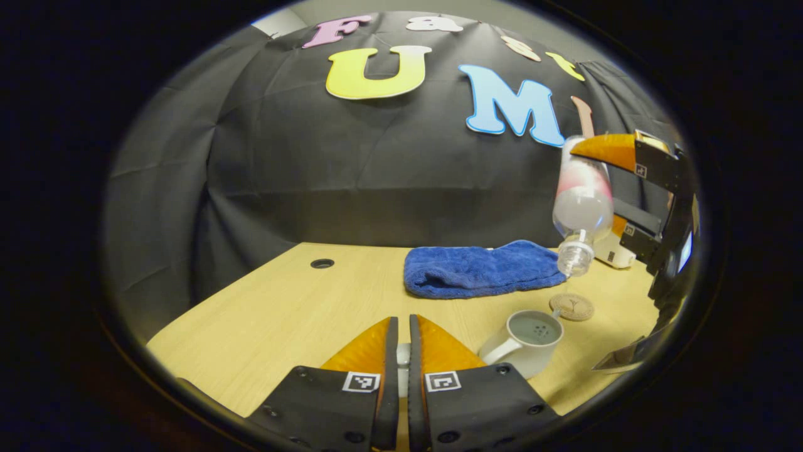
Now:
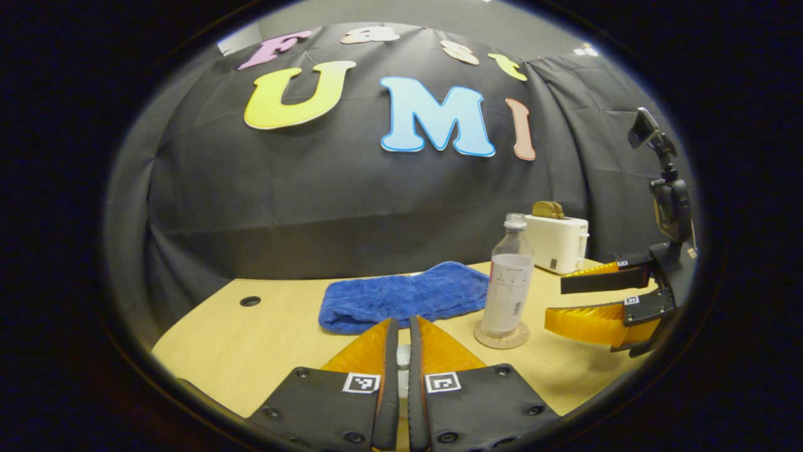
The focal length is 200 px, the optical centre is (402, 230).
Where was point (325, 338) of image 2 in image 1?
[411, 301]
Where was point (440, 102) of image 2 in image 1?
[515, 92]
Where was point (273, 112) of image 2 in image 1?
[358, 85]
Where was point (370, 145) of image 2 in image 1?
[454, 123]
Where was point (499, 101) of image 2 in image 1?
[565, 97]
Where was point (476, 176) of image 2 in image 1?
[549, 163]
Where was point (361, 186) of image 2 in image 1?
[448, 160]
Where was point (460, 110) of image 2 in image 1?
[533, 102]
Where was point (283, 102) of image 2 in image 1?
[367, 76]
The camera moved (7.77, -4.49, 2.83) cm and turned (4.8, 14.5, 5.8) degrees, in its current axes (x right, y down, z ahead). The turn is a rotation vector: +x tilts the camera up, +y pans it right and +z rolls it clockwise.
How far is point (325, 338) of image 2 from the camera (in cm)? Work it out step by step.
Match in image 1: (411, 301)
Lens distortion: too large to triangulate
Depth: about 27.0 cm
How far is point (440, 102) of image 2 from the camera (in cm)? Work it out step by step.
Match in image 1: (515, 92)
Lens distortion: too large to triangulate
Depth: about 50.7 cm
